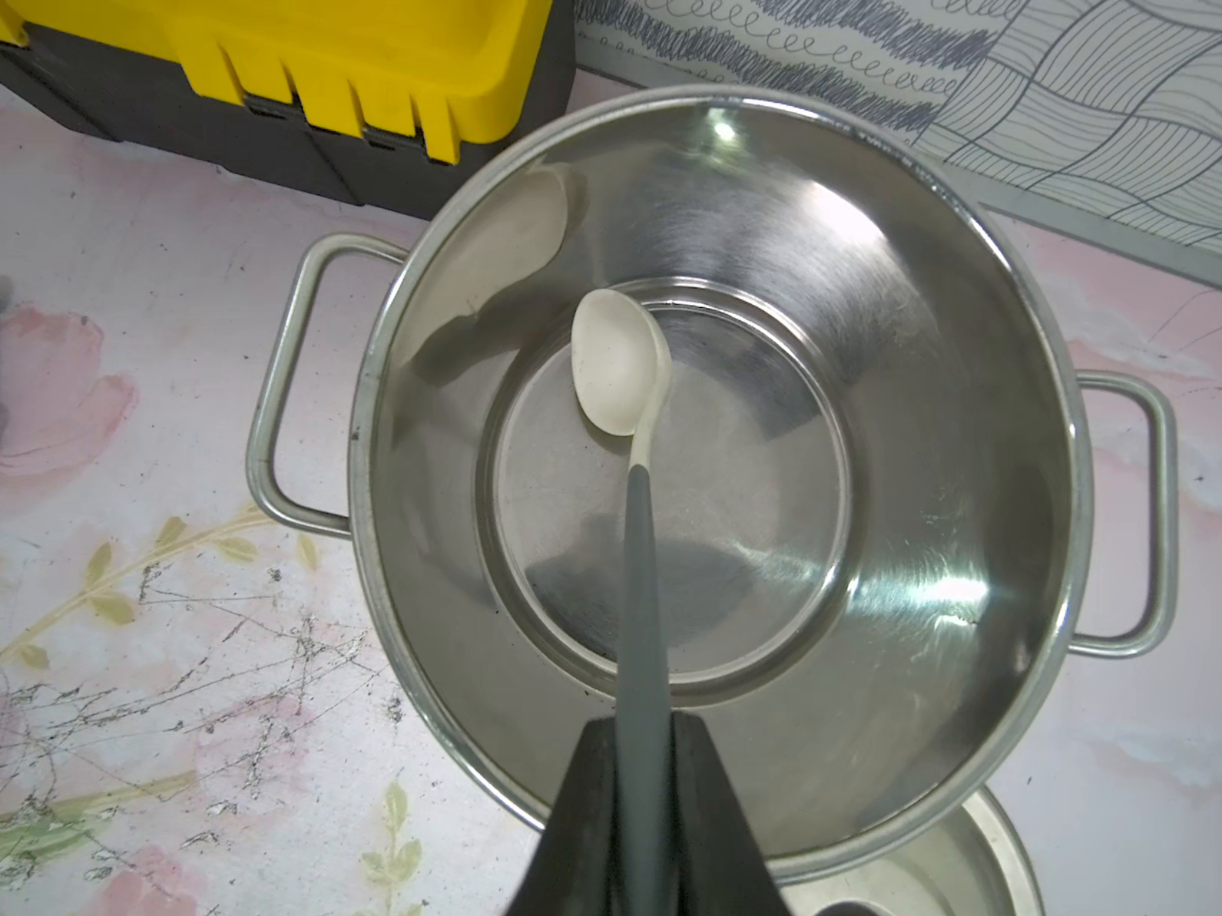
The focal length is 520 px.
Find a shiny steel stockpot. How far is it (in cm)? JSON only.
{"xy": [906, 319], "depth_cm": 25.6}
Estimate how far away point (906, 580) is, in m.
0.279
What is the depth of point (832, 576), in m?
0.340
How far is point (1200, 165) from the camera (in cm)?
35.1
